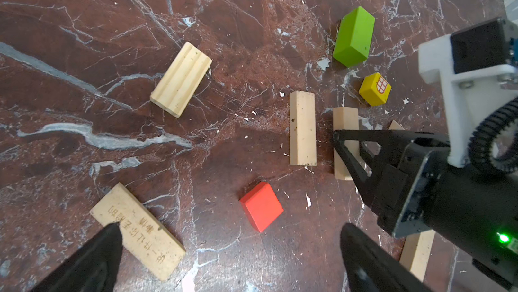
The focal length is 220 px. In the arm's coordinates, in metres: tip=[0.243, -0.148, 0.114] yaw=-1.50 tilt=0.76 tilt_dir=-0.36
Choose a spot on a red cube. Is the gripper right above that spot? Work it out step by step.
Red cube: pixel (261, 205)
Spot straight below the gripper: (185, 200)
Gap right in the image ≈ 0.067 m
Gap up in the image ≈ -0.007 m
Image right, in the arm's axes = (cos(yaw), sin(yaw)) = (cos(-1.50), sin(-1.50)) = (0.071, -0.997)
Image up, in the arm's axes = (-sin(yaw), cos(yaw)) = (0.997, 0.071)
Move = gap right × image right + gap up × image up = 0.067 × (0.071, -0.997) + (-0.007) × (0.997, 0.071) = (-0.002, -0.067) m
Target = tip + move = (0.243, -0.148) + (-0.002, -0.067) = (0.241, -0.215) m
Distance to move = √((-0.002)² + (-0.067)²) = 0.067 m
Lined up (within 0.02 m)? 0.067 ≥ 0.02, so no
